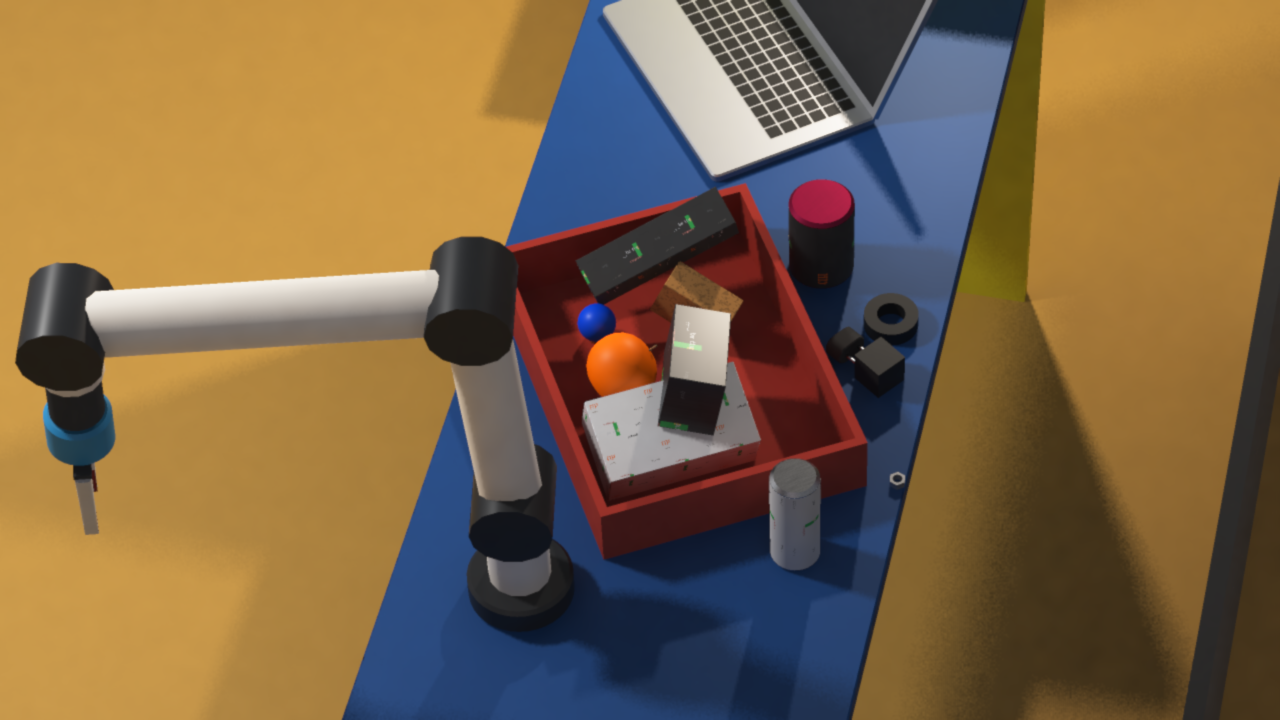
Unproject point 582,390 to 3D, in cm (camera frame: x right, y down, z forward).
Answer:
(-6.4, 3.4, 432.0)

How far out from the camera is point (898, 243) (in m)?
4.447

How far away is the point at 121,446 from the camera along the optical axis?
5160 millimetres

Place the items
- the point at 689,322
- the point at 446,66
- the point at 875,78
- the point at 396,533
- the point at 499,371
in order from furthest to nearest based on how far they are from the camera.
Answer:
1. the point at 446,66
2. the point at 396,533
3. the point at 875,78
4. the point at 689,322
5. the point at 499,371

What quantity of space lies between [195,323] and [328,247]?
1598 millimetres

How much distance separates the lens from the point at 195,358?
5254 mm

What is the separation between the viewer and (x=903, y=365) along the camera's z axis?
4296mm

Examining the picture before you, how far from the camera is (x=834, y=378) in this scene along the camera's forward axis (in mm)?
4225

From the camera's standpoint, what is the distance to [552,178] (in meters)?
4.530

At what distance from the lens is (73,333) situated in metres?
3.771

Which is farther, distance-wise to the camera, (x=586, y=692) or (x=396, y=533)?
(x=396, y=533)

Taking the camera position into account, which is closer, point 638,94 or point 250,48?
point 638,94

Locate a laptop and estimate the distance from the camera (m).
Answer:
[768,69], 4.613 m

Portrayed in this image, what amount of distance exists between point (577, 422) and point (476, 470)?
346mm

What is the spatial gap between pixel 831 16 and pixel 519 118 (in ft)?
3.243

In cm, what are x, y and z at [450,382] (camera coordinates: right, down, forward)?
(-25.4, 3.0, 521.1)

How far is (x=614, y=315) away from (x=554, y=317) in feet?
0.315

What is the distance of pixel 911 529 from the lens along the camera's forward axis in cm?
502.6
